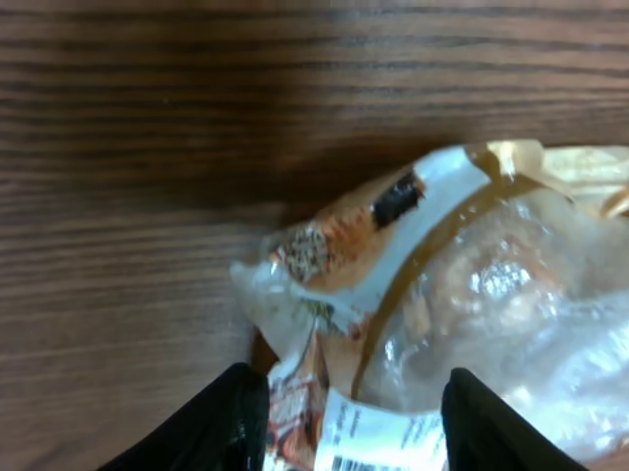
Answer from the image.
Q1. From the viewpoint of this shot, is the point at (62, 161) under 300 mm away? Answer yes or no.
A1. yes

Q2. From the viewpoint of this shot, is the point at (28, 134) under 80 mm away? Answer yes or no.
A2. no

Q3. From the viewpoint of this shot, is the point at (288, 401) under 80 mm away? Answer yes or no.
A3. no

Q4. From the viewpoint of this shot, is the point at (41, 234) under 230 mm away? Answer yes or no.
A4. yes

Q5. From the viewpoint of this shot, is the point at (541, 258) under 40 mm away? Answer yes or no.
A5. no

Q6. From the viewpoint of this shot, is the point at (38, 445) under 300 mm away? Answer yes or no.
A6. yes

